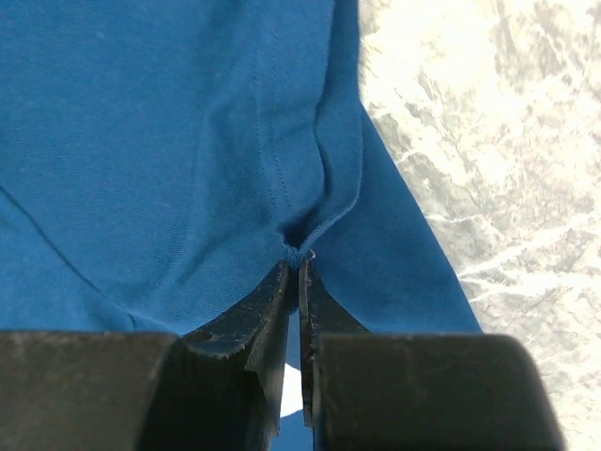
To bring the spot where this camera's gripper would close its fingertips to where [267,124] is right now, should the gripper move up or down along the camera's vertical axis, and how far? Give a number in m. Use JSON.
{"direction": "up", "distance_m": 0.062}

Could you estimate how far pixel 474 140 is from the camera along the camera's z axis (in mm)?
175

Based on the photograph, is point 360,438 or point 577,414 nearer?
point 360,438

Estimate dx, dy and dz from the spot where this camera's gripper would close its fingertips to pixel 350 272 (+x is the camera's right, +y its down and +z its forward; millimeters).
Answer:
(28, 7, 44)

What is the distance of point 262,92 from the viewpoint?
157mm

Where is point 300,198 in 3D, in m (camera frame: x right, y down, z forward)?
(-0.003, -0.012, 0.172)

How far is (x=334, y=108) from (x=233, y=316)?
4.31 inches

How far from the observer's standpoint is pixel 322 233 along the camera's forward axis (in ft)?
0.58

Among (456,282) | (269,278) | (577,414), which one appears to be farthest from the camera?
(577,414)

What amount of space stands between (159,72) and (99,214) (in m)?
0.07

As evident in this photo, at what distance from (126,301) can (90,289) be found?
0.066 feet

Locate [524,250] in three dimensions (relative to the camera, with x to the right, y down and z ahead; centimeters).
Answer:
(11.8, 1.5, 19.9)

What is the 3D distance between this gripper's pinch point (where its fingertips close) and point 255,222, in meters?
0.04

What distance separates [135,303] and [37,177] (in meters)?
0.08

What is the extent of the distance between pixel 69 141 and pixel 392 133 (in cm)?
14.9

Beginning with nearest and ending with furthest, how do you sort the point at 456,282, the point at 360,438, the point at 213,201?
the point at 360,438 < the point at 213,201 < the point at 456,282

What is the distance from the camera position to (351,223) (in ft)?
0.60

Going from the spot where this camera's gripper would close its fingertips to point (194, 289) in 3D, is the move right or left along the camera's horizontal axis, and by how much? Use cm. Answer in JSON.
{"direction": "left", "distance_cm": 5.3}

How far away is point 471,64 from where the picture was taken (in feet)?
0.53

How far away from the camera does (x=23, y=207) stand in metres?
0.18

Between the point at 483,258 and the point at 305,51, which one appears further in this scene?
the point at 483,258

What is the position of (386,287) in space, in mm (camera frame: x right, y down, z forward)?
(42, 34, 196)

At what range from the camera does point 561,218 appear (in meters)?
0.19

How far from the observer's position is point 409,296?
0.653ft

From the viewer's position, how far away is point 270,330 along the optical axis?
0.08 metres

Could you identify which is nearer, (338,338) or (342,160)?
(338,338)
